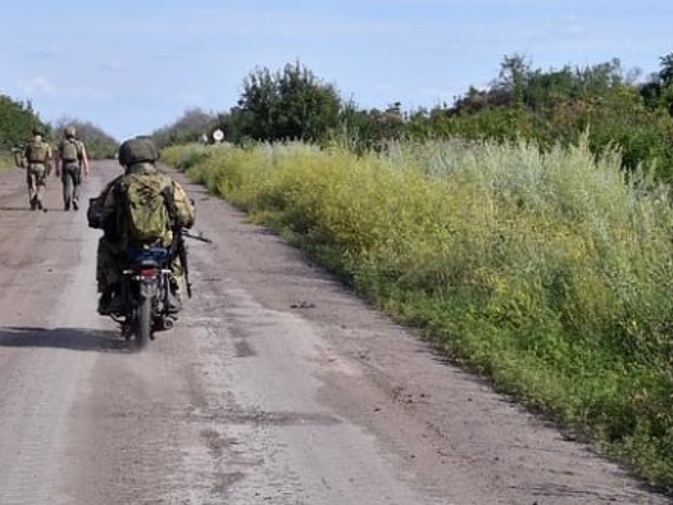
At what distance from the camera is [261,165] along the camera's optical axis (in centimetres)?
4000

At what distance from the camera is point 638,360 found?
1143 cm

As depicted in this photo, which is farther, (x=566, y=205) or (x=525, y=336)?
(x=566, y=205)

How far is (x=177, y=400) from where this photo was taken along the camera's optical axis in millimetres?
9941

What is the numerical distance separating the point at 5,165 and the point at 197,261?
5621 cm

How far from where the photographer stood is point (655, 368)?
10.8m

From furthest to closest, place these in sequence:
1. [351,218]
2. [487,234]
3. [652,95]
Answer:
[652,95] > [351,218] > [487,234]

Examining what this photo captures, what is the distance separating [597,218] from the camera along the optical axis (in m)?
14.6

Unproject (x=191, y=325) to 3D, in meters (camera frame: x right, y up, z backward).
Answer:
(-1.38, -0.70, -13.64)

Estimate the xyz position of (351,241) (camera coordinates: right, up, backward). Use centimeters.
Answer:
(22, 16, -2110)

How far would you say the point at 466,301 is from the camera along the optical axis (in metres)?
14.8

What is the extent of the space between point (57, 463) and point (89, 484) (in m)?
0.51

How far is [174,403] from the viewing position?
32.2 feet

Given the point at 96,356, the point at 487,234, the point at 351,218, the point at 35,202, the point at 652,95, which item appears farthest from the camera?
the point at 652,95

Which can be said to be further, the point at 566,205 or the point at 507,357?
the point at 566,205

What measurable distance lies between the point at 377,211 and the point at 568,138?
7106mm

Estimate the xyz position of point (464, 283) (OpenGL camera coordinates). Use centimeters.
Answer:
(140, -33, -1571)

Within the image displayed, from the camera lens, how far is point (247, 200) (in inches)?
1397

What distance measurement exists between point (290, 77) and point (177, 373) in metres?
37.9

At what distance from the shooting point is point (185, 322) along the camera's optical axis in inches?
544

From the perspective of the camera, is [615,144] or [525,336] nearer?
[525,336]

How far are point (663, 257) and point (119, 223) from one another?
15.4ft

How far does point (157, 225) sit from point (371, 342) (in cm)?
227
